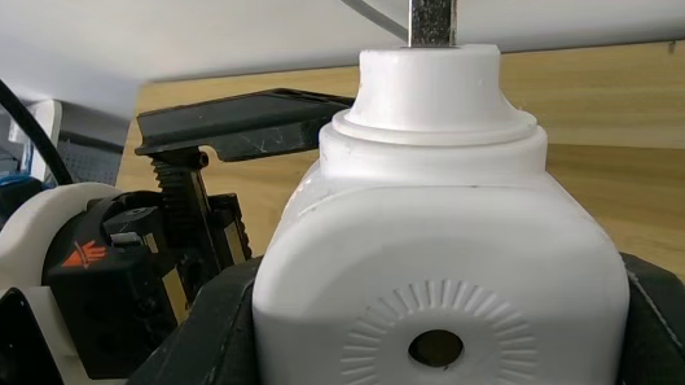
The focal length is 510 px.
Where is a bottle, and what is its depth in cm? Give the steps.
Pixel: (440, 300)
Edges: (259, 272), (624, 272)
Apparent span = 624 − 259 = 365 px
Physical span ≈ 5.3 cm
Depth = focal length × physical span / apparent span = 510 × 5.3 / 365 = 7.4 cm
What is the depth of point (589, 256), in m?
0.071
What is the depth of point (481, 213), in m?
0.069
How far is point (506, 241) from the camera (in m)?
0.069
